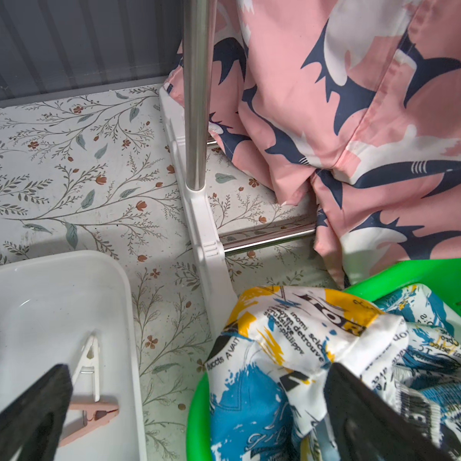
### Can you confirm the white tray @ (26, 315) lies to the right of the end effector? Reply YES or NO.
NO

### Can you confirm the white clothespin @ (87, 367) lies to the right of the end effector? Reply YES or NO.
NO

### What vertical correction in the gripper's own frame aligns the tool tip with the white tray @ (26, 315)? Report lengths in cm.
12.7 down

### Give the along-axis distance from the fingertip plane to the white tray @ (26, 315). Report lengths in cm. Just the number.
15.9

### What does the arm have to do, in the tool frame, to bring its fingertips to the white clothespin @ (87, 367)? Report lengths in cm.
11.5 left, 15.7 down, 12.0 forward

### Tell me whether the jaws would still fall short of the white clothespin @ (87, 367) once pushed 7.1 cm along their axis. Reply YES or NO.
YES

